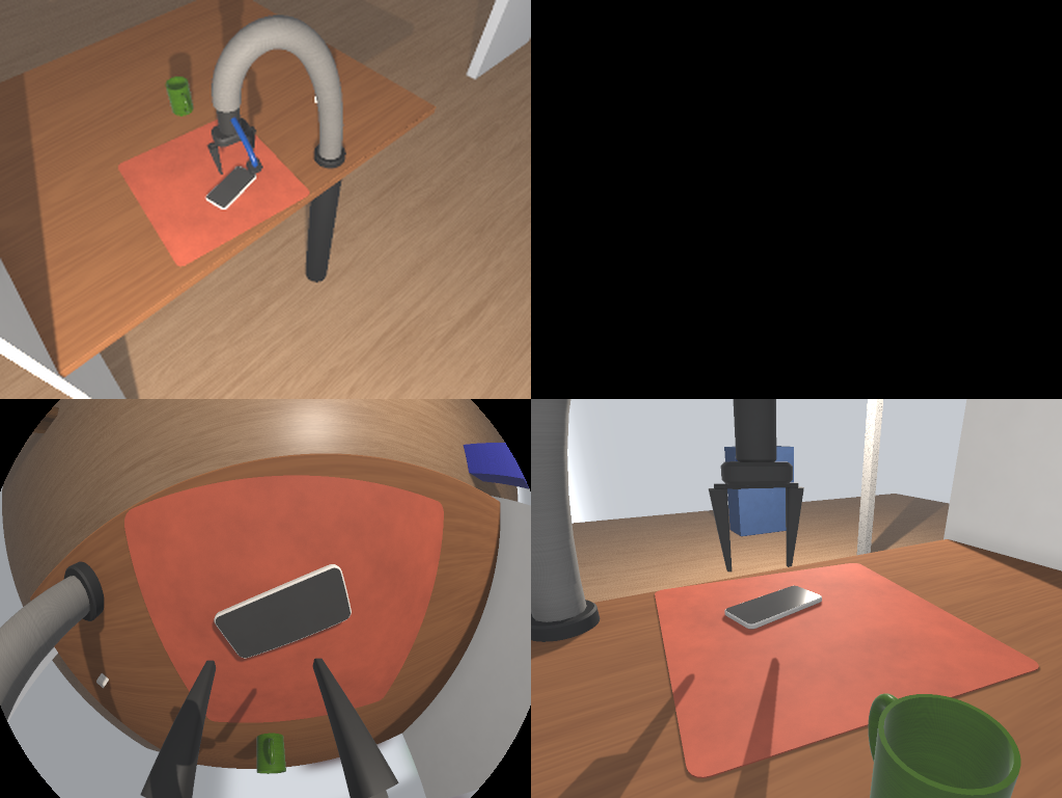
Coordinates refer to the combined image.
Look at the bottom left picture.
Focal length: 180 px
Say whether the cube is left of the gripper. Reply YES or NO. Answer: YES
Is the mug inside 70 centimeters of the manipulator's finger tips? Reply YES or NO. Answer: YES
Up or down in my own frame, to aim at the cube? Answer: down
Quick one: depth of the cube? Answer: roughly 25.3 centimeters
